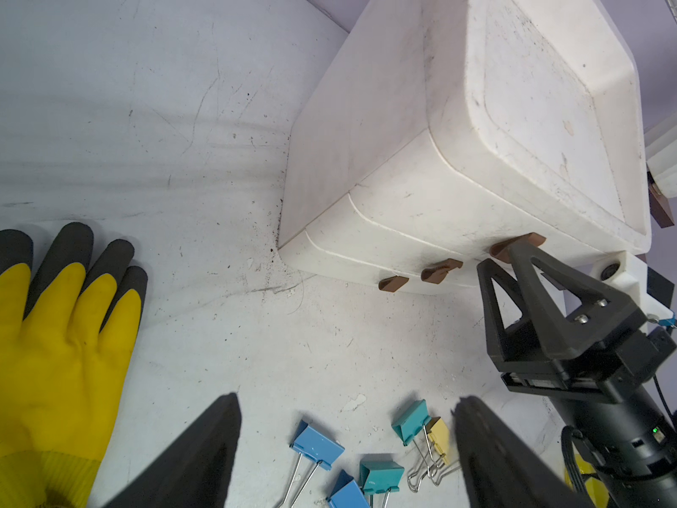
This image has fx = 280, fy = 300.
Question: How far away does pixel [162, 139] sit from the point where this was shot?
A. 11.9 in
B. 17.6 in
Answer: A

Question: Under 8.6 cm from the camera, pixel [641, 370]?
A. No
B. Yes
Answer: A

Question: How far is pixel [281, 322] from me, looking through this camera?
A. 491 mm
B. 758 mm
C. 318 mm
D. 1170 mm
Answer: C

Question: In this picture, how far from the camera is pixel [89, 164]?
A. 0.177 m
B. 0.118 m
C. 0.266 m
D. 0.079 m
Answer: C

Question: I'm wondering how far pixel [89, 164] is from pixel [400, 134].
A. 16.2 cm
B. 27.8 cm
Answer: B

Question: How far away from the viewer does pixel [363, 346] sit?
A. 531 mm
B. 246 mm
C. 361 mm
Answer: C

